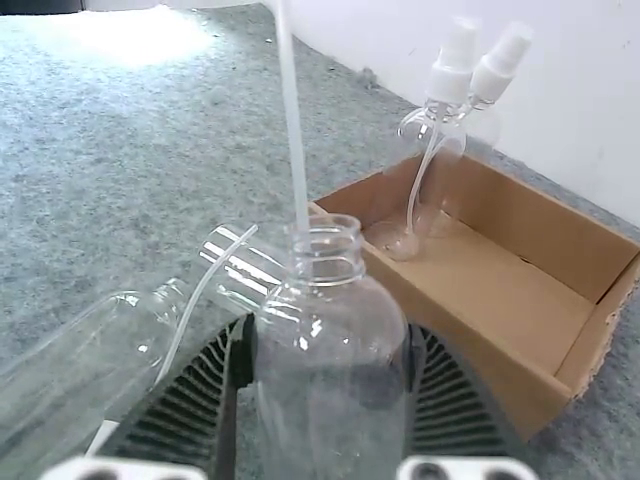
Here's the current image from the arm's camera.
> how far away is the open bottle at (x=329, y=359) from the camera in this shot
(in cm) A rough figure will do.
about 12 centimetres
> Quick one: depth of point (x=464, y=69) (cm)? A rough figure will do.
about 25 centimetres
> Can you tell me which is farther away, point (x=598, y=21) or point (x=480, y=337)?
point (x=598, y=21)
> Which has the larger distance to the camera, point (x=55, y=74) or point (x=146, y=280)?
point (x=55, y=74)
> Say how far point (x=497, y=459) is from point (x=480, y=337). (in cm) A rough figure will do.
about 13 centimetres
